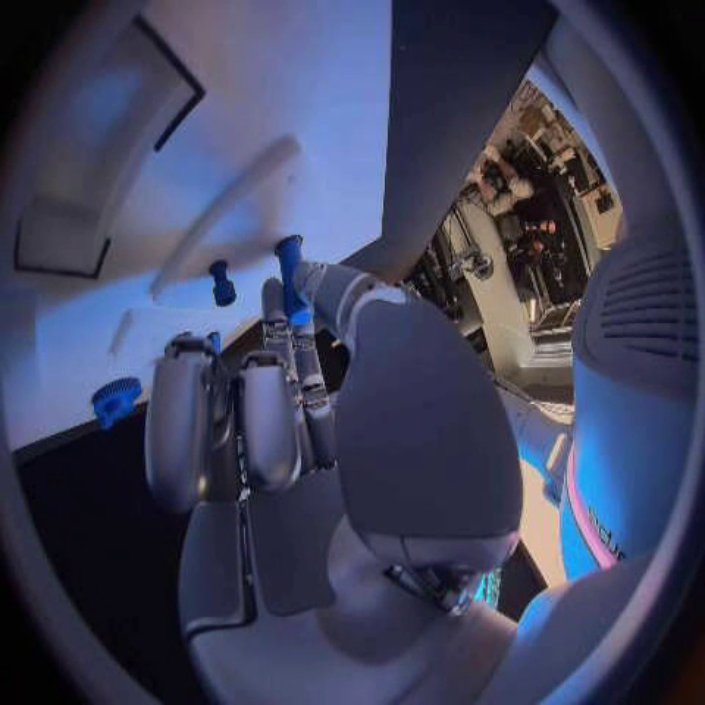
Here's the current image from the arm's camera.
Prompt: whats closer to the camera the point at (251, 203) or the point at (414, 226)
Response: Pretty sure it's the point at (251, 203).

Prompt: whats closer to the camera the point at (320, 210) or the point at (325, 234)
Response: Pretty sure it's the point at (320, 210).

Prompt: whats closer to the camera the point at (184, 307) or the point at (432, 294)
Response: Pretty sure it's the point at (184, 307).

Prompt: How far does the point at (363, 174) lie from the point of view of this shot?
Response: Depth: 11 centimeters.

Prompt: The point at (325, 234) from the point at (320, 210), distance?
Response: It's about 3 centimeters.

